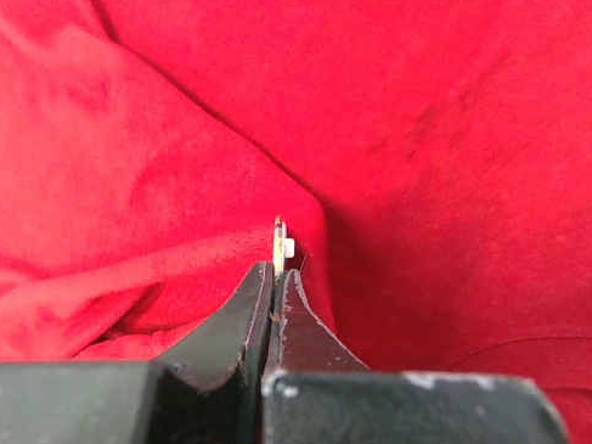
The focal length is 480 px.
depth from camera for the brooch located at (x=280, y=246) 15.1 centimeters.
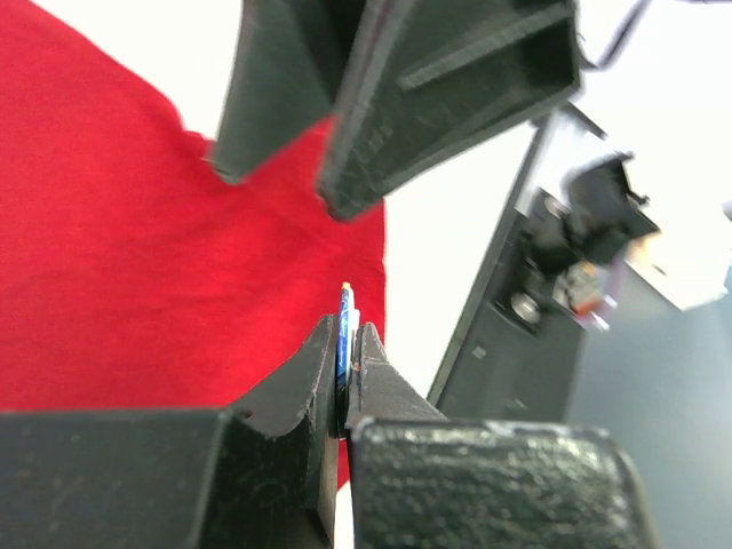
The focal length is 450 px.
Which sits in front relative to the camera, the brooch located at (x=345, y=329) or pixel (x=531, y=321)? The brooch located at (x=345, y=329).
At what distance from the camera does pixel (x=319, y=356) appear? 10.6 centimeters.
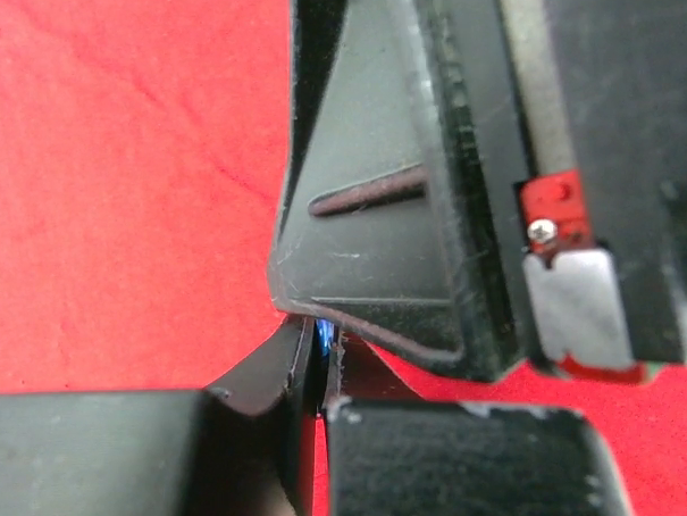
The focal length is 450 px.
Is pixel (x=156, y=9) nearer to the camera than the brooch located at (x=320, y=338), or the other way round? The brooch located at (x=320, y=338).
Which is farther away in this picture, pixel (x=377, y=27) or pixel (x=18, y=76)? Pixel (x=18, y=76).
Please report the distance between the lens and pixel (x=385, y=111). 7.0 centimeters.
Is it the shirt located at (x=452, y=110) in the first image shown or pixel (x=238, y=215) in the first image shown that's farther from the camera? Pixel (x=238, y=215) in the first image shown.
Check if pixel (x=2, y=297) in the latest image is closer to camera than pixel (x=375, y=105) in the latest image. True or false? False.
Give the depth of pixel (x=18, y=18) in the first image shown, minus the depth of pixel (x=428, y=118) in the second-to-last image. 21.8 centimeters.
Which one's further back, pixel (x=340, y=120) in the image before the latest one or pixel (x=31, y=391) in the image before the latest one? Pixel (x=31, y=391) in the image before the latest one.
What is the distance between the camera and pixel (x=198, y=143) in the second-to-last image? 39.4 centimeters.
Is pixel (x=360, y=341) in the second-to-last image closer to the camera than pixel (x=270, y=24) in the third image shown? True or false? True.
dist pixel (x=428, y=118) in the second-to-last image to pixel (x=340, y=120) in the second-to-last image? 2.4 centimeters.
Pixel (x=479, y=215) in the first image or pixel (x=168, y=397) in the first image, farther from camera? Pixel (x=479, y=215) in the first image.
